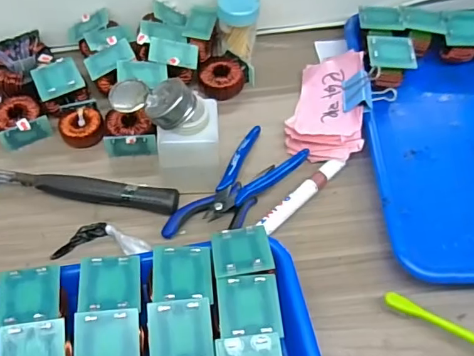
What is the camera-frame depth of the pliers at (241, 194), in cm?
43.8
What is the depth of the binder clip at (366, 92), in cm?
47.6
